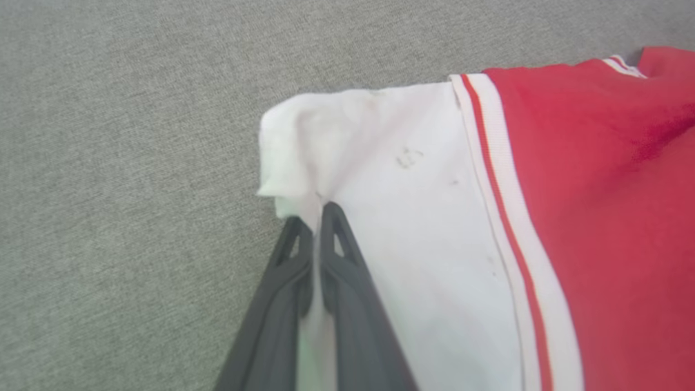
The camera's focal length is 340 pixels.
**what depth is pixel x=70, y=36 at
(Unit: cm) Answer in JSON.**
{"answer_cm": 17.3}

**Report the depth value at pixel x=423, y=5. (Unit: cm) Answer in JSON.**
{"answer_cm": 20.2}

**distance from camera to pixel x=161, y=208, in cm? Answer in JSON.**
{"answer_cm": 14.3}

